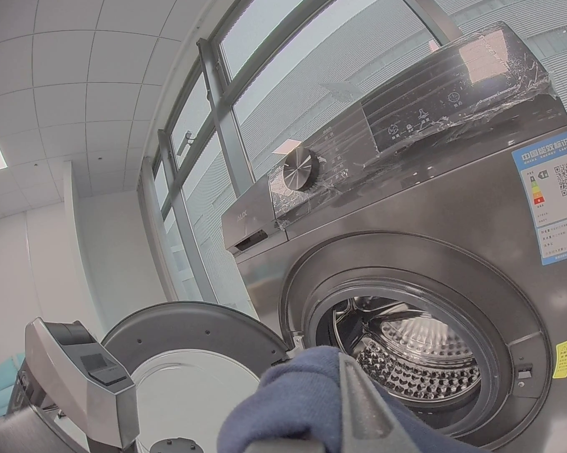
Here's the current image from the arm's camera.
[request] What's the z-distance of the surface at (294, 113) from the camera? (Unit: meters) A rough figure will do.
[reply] Approximately 1.30 meters.
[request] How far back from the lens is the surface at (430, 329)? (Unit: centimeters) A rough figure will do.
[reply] Approximately 45 centimeters.
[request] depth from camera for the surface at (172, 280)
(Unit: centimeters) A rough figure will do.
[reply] Approximately 278 centimeters.
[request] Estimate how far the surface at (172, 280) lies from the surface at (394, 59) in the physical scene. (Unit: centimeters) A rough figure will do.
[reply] Approximately 321 centimeters.
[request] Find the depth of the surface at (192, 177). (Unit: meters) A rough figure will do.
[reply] Approximately 2.38 meters.
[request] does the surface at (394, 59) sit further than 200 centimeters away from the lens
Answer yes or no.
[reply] No.
